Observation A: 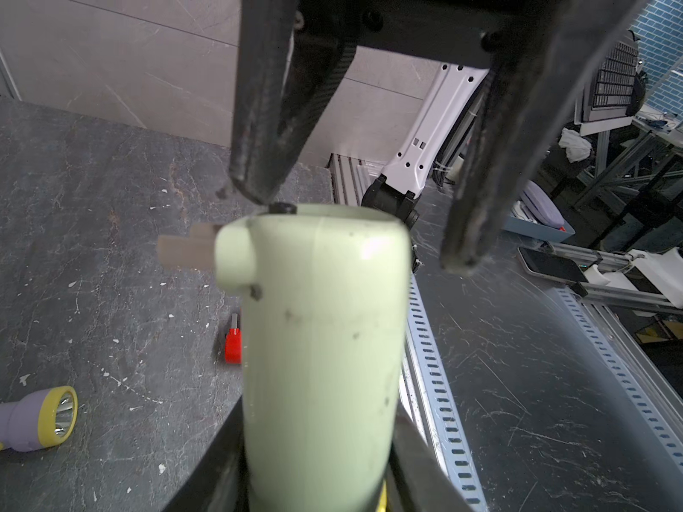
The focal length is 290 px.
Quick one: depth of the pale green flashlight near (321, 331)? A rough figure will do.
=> 55 millimetres.
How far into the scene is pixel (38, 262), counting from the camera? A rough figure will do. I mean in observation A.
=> 349 millimetres.
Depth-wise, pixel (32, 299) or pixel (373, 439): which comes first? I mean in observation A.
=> Pixel (373, 439).
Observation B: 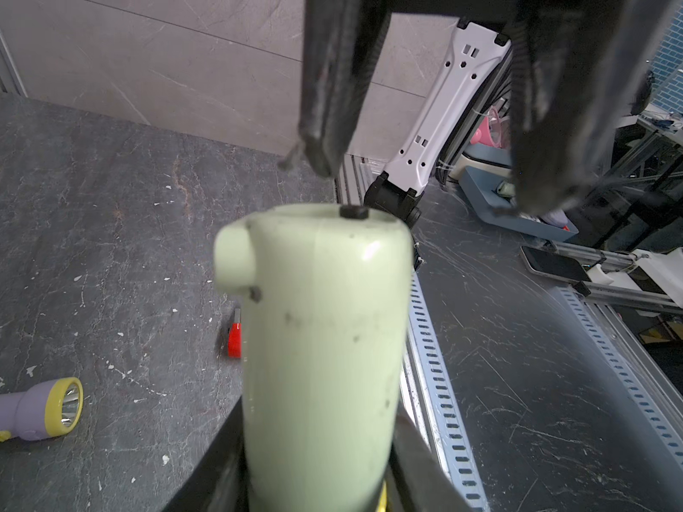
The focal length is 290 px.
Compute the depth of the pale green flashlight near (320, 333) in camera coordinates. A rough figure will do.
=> 55 millimetres.
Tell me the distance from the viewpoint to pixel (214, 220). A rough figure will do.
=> 483 millimetres.
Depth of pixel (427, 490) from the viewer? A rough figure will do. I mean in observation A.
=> 66 millimetres.
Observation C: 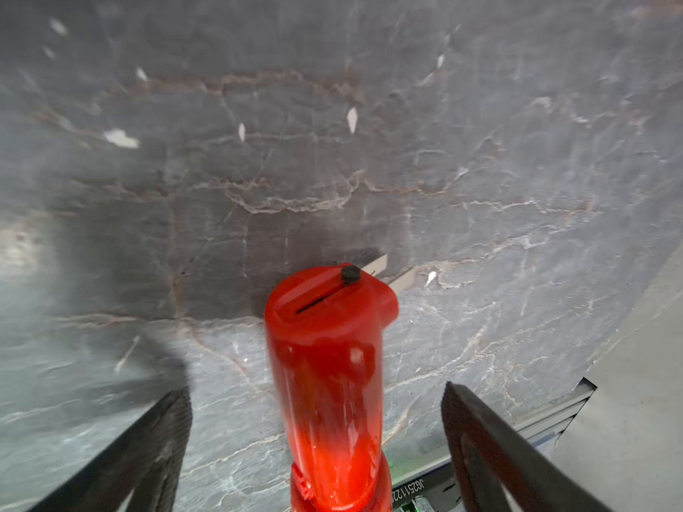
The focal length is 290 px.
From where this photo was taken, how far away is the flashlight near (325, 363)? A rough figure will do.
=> 77 millimetres.
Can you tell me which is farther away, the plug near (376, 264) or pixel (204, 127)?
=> The plug near (376, 264).
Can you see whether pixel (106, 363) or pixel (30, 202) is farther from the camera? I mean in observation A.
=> Pixel (30, 202).
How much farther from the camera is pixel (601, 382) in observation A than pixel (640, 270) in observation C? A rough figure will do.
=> 244 millimetres.
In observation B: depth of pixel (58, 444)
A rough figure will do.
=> 255 millimetres.
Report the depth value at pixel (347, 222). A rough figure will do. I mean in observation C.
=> 98 millimetres.
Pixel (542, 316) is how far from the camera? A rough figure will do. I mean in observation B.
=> 577 millimetres.
